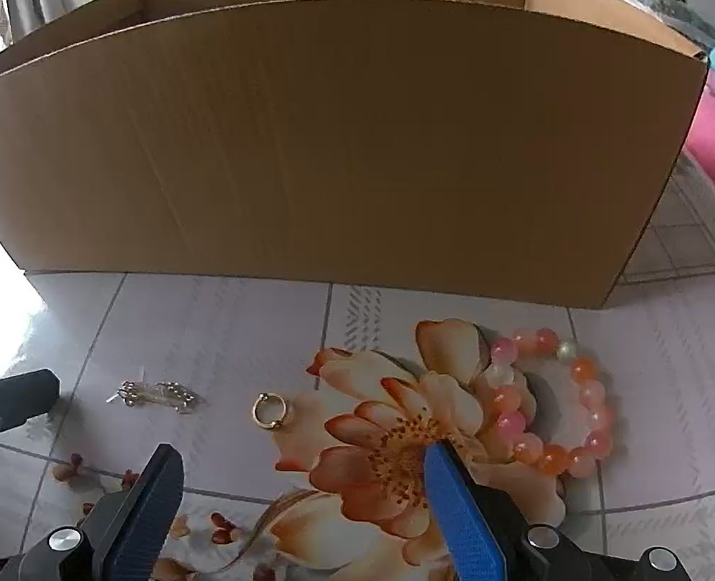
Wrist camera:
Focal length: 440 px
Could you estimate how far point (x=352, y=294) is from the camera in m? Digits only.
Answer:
0.172
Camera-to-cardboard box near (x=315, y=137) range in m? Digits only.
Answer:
0.122
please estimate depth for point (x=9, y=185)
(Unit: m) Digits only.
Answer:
0.143
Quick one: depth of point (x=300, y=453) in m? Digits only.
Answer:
0.130
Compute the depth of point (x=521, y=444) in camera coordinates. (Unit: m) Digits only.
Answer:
0.122
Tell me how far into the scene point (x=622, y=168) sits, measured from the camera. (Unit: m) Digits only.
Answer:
0.112
